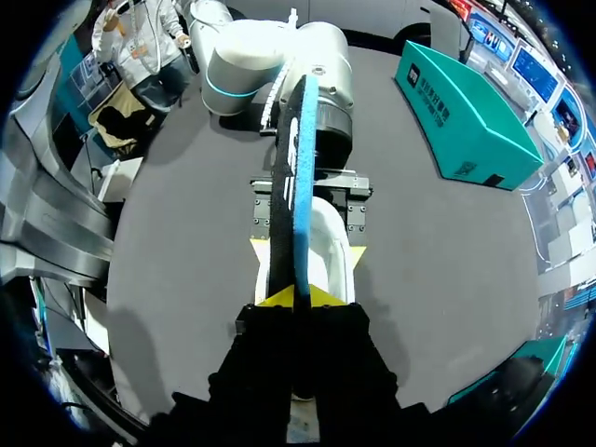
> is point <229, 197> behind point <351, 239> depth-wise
Yes.
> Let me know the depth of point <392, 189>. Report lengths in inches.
~11.2 inches.
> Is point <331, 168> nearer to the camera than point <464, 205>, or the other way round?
Point <331, 168>.
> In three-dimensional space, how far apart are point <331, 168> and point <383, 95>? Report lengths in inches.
~14.0 inches.
